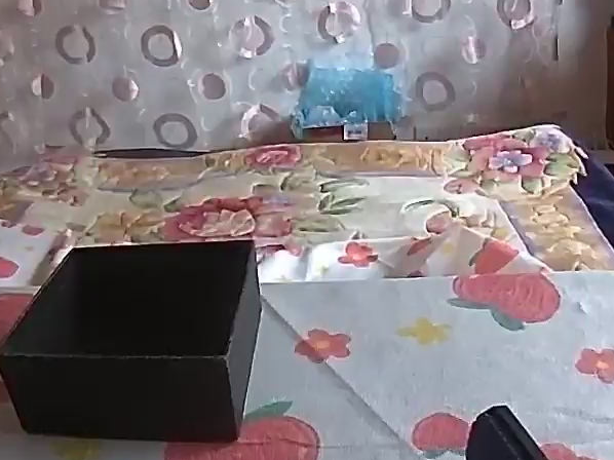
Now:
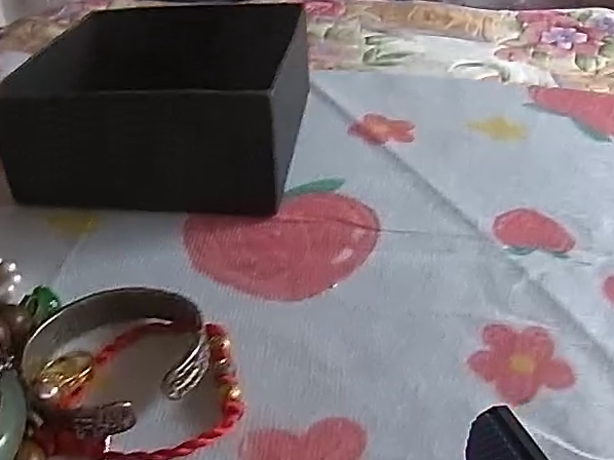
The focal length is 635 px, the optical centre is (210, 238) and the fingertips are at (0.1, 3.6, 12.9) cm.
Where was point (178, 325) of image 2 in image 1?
out of view
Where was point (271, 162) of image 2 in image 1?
[230, 406]
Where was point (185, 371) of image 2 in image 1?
out of view
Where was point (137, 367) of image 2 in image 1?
out of view
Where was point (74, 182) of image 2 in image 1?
[74, 420]
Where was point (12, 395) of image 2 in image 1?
out of view
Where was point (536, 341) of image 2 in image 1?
out of view
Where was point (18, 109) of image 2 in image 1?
[24, 364]
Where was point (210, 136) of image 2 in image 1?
[181, 388]
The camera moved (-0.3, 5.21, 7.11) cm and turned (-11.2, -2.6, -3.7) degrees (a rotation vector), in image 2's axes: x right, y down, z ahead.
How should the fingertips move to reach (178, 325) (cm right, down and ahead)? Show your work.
Same point in image 1: out of view, so can't triangulate
Estimated depth ≈ 21.6 cm
Right of the camera = (x - centre x) · depth / focal length = (178 - 210) · 21.6 / 635 = -1.1 cm
Down from the camera = (y - centre y) · depth / focal length = (325 - 238) · 21.6 / 635 = 3.0 cm
Offset = (right, down, depth) - fingertips = (-1.1, 3.0, 21.6) - (0.1, 3.6, 12.9) = (-1.2, -0.6, 8.7) cm
Would the fingertips close on that exact spot? no
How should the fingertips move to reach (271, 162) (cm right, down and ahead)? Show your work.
Same point in image 1: (230, 406)
Lens distortion: small
Without the rotation = (230, 406) rotated by (11.2, 2.6, 3.7) degrees = (251, 280)
Shift in y = 280 - 162 = 118 px
Pixels from centre = 280 - 238 = 42 px
Depth = (focal length · move down - pixels from centre · move ahead) / shift = (635 · 5.21 - 42 · 7.11) / 118 = (3308.35 - 298.62) / 118 = 3009.73 / 118 = 25.5 cm
Right of the camera = (x - centre x) · depth / focal length = (271 - 210) · 25.5 / 635 = 2.4 cm
Down from the camera = (y - centre y) · depth / focal length = (162 - 238) · 25.5 / 635 = -3.1 cm
Offset = (right, down, depth) - fingertips = (2.4, -3.1, 25.5) - (0.1, 3.6, 12.9) = (2.3, -6.7, 12.6) cm
Would the fingertips close on that exact spot? no
